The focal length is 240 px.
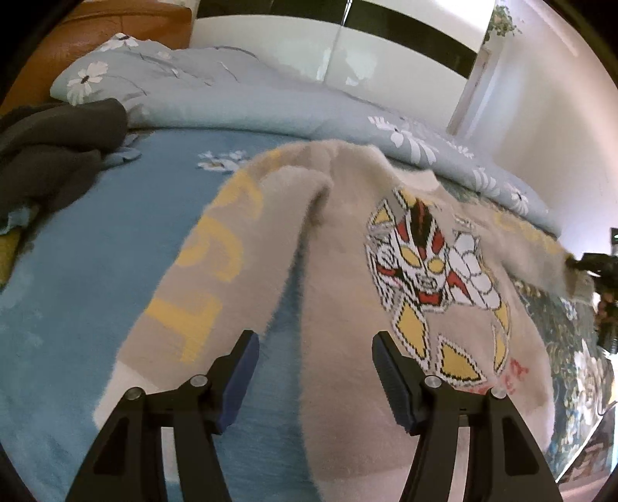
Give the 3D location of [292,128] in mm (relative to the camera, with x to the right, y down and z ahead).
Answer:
(-42, -305, 443)

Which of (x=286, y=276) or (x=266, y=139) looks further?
(x=266, y=139)

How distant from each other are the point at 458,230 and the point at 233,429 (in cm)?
33.6

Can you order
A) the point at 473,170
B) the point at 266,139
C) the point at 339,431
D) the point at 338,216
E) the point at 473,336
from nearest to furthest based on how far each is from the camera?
the point at 339,431 < the point at 473,336 < the point at 338,216 < the point at 266,139 < the point at 473,170

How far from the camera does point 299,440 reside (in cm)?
11.7

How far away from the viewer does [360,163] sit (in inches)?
11.35

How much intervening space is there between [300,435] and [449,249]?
259 millimetres

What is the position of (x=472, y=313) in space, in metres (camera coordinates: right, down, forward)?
(0.164, 0.045, 0.199)

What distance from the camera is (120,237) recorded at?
0.194 metres

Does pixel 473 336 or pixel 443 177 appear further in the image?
pixel 443 177

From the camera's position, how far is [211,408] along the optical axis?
0.211ft

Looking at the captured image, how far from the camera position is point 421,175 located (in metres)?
0.364

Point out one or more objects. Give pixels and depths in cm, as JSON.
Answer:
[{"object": "fuzzy sweater", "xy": [340, 239], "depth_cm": 22.8}]

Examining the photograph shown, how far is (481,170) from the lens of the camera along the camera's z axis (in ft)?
1.748

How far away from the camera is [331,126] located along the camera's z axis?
0.445 m

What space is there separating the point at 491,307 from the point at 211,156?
18.13 inches

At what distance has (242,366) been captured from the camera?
0.089 metres

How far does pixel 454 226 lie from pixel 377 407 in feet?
0.870
